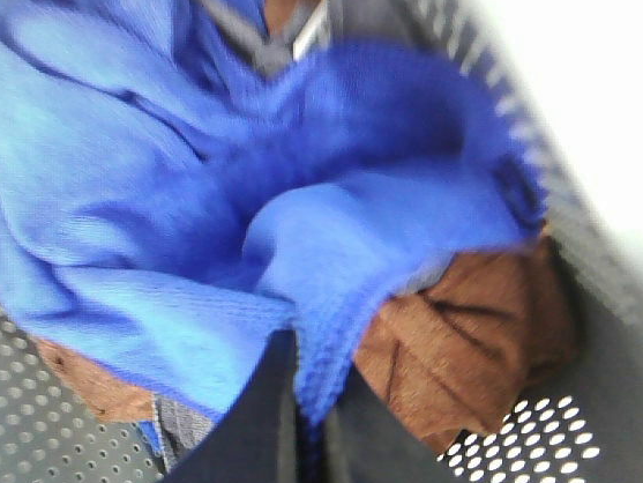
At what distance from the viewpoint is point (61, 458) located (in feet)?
0.901

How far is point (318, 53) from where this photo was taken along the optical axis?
23.4 centimetres

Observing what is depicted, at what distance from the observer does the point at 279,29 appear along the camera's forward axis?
267mm

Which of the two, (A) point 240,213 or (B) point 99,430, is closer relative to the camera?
(A) point 240,213

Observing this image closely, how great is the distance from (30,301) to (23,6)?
0.387 ft

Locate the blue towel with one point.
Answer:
(281,201)

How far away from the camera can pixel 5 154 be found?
224 millimetres

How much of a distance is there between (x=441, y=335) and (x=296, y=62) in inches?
5.76

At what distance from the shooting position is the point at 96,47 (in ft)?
0.726

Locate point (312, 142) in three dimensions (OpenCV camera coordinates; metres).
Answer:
(-0.004, -0.043, 0.249)

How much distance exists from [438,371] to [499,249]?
66 millimetres

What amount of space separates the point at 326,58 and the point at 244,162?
5.8 centimetres

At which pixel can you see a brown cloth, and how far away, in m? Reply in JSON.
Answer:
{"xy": [464, 340], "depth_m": 0.281}

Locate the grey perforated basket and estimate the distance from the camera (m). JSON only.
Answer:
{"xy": [2, 433], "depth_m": 0.257}

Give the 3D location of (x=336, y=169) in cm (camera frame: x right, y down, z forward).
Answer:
(0.7, -3.2, 24.9)

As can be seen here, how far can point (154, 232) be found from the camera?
9.67 inches

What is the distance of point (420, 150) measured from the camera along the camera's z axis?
0.777ft

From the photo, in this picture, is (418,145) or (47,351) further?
(47,351)

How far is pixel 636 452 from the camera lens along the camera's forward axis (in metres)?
0.211
